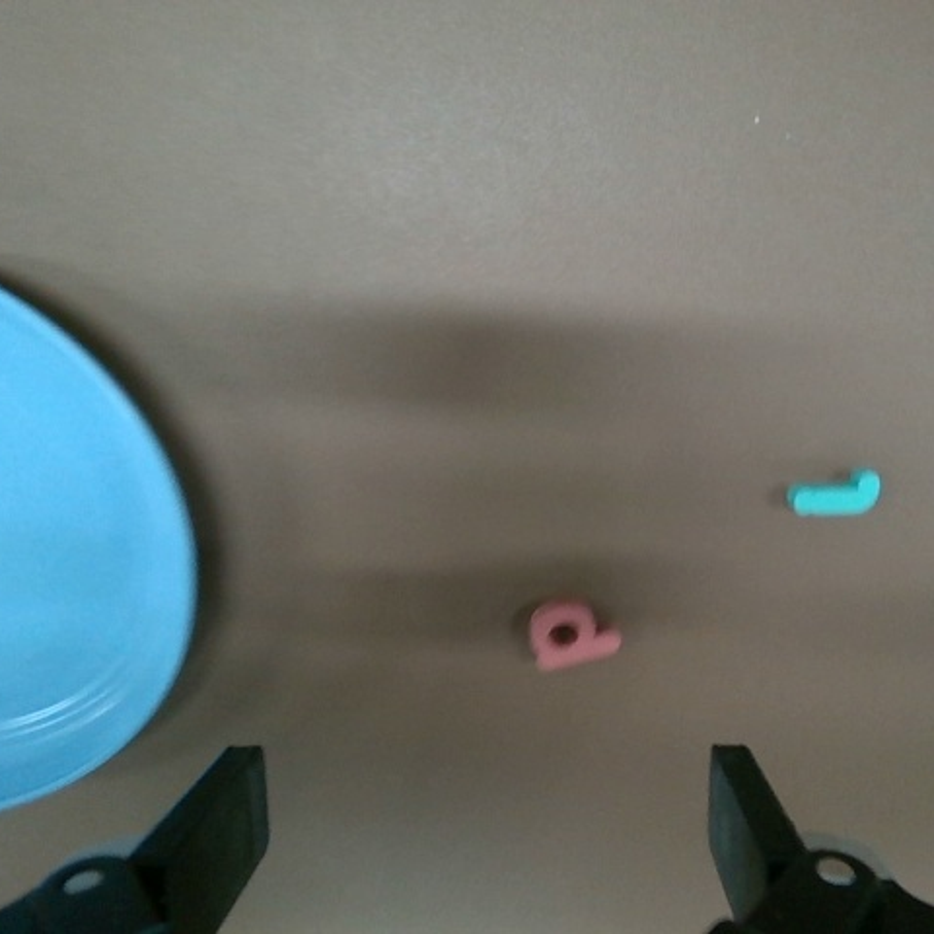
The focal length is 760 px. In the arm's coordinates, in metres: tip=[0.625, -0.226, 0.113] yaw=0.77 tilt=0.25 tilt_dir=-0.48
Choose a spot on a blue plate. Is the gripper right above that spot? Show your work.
Blue plate: pixel (28, 584)
Spot straight below the gripper: (482, 540)
Gap right in the image ≈ -0.158 m
Gap up in the image ≈ -0.005 m
Image right, in the arm's axes = (cos(yaw), sin(yaw)) = (cos(0.77), sin(0.77)) = (0.718, 0.696)
Image up, in the arm's axes = (-sin(yaw), cos(yaw)) = (-0.696, 0.718)
Move = gap right × image right + gap up × image up = -0.158 × (0.718, 0.696) + (-0.005) × (-0.696, 0.718) = (-0.110, -0.114) m
Goal = tip + move = (0.625, -0.226) + (-0.110, -0.114) = (0.515, -0.340) m
Length of the move = √((-0.110)² + (-0.114)²) = 0.158 m
Lined up (within 0.02 m)? 0.158 ≥ 0.02, so no
